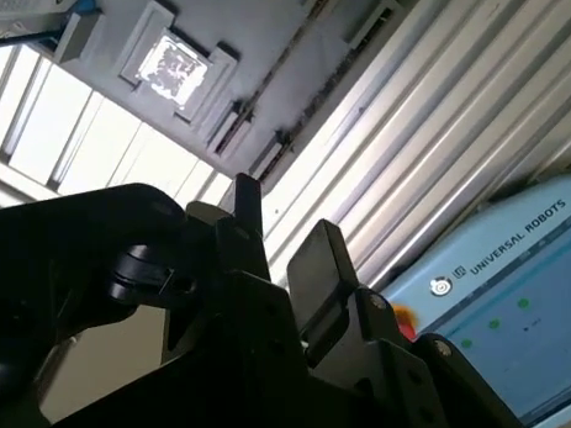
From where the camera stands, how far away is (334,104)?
0.341 meters

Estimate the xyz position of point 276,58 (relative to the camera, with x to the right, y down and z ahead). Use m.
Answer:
(-0.006, -0.102, 0.326)

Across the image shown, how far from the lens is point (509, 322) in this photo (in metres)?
0.400

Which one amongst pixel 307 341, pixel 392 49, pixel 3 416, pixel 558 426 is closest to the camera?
pixel 3 416

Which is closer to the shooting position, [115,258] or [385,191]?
[115,258]

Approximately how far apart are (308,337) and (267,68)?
0.790ft

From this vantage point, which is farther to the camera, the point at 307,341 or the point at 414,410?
the point at 307,341

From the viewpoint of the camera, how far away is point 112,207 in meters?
0.097

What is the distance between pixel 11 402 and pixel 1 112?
340 millimetres

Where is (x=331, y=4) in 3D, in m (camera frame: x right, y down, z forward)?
(0.028, -0.130, 0.310)

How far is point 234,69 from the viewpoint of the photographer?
328mm

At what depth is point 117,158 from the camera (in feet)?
1.183

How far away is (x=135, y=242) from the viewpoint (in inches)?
3.66

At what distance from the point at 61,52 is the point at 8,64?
0.074 metres

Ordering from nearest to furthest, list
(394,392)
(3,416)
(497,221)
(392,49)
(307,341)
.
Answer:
(3,416), (394,392), (307,341), (392,49), (497,221)

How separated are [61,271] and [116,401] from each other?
25mm

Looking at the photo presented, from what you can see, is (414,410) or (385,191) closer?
(414,410)

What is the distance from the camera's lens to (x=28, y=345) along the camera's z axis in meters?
0.063

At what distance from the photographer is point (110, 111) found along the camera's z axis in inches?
13.60

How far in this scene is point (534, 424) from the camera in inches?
17.50

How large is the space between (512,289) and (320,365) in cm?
31.7

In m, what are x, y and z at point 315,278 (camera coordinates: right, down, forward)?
(0.008, 0.018, 0.139)

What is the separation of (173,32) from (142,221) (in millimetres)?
247
